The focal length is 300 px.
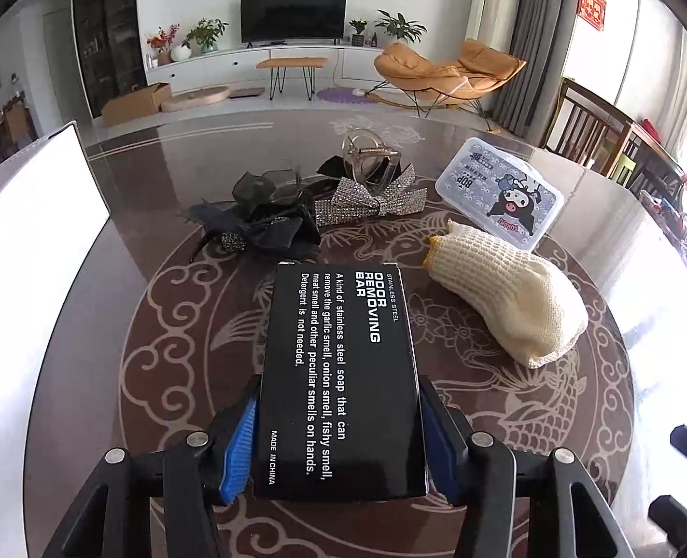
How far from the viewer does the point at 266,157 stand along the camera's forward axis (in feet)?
0.904

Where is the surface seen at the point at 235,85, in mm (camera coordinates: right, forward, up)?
(-914, 2073, 1717)

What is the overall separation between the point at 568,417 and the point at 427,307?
118 millimetres

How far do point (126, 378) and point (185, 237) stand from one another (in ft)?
0.364

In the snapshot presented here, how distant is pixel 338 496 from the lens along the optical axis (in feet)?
0.253

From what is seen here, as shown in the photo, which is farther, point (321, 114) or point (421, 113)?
point (421, 113)

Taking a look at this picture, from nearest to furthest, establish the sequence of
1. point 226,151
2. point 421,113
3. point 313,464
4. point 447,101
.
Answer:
1. point 313,464
2. point 226,151
3. point 447,101
4. point 421,113

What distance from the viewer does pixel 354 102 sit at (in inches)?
72.08

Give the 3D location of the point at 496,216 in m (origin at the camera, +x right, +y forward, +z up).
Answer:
(0.111, 0.194, 0.048)

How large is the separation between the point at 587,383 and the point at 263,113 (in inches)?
18.58

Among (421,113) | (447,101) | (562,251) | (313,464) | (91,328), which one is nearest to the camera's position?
(313,464)

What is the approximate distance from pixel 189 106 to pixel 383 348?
102.33 inches

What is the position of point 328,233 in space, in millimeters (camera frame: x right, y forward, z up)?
(-10, 206, 32)

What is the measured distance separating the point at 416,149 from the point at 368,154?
0.154 m

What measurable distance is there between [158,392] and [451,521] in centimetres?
15.8

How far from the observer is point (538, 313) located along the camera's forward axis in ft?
0.428

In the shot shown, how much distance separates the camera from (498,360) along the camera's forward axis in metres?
0.152

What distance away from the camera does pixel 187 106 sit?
1.871 metres

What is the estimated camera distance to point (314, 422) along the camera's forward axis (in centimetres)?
9.2

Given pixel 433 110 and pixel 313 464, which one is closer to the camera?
pixel 313 464

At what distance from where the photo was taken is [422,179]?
26.8 cm

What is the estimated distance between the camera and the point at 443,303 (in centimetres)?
17.5

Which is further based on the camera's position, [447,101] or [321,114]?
[447,101]
